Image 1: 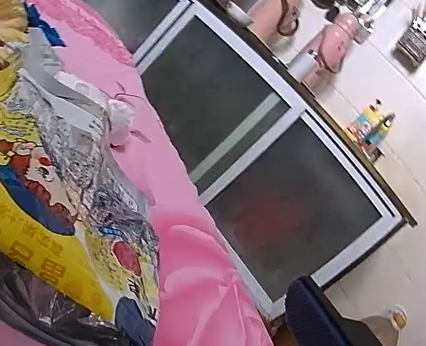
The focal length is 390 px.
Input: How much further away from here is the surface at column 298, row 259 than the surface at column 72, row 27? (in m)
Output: 0.78 metres
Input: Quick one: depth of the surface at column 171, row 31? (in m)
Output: 1.42 metres
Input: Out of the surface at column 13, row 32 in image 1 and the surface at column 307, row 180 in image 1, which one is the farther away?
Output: the surface at column 307, row 180 in image 1
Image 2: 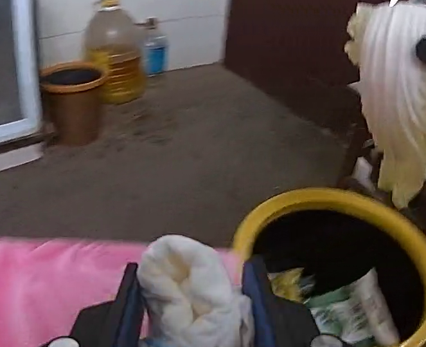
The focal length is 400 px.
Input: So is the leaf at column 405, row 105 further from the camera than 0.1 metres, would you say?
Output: yes
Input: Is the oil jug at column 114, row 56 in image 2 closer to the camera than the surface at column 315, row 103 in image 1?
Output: no
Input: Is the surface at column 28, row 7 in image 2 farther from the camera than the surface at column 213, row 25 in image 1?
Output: no
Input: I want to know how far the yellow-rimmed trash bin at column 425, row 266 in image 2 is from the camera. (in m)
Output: 0.45 metres
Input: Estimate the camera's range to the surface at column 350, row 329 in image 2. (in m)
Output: 0.41 metres
